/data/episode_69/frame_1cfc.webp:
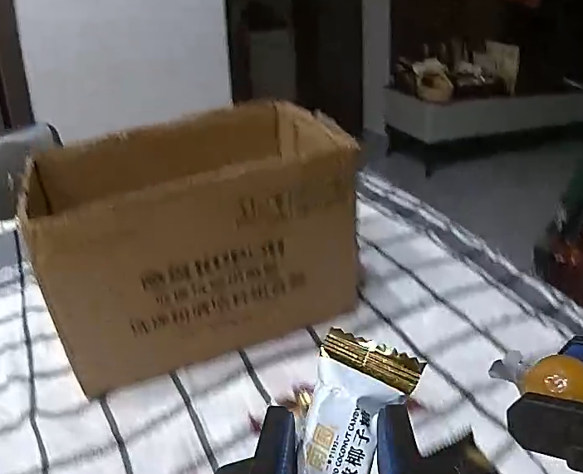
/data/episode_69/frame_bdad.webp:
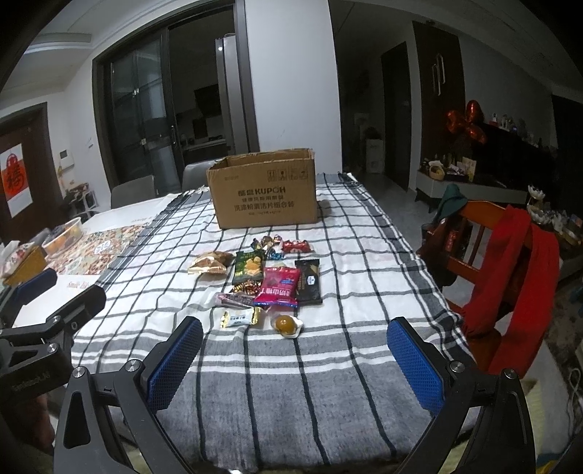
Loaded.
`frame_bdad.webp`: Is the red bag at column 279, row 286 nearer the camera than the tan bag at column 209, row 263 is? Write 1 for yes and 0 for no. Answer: 1
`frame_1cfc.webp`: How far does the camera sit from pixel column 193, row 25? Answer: 4.6 feet
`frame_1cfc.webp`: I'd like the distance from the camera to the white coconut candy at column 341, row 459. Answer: 0.4 feet
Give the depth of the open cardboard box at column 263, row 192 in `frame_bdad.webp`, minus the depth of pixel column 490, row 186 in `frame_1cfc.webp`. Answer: -6.3 feet
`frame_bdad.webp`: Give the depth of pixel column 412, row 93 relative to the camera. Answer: 6.4 feet
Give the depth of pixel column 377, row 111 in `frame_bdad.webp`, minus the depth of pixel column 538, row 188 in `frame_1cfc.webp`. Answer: 2.2 feet
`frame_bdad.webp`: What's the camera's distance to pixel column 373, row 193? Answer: 8.8 feet
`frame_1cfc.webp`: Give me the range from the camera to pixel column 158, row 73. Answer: 4.6 feet
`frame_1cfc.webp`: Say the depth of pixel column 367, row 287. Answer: 1.5 feet
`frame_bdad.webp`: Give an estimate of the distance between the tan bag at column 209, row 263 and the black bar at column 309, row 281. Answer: 0.6 feet
